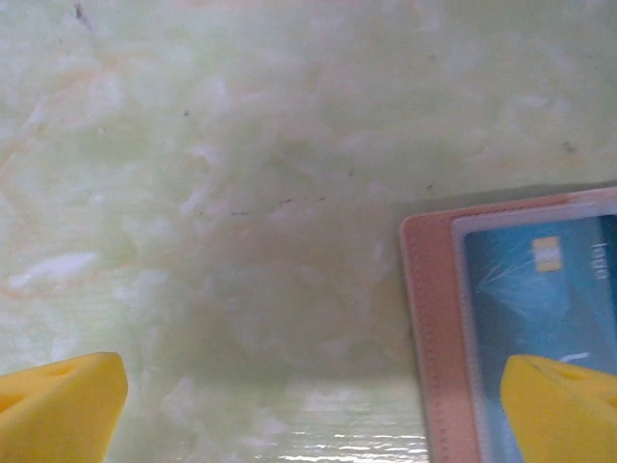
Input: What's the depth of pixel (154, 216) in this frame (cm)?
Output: The depth is 13.1 cm.
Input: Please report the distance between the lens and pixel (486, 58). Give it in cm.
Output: Roughly 13.7 cm.
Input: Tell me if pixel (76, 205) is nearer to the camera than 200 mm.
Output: yes
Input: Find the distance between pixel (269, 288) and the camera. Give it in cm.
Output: About 13.0 cm.
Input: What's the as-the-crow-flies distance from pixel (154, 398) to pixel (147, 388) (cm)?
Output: Somewhere around 0.4 cm.
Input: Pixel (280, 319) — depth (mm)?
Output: It's 130 mm away.
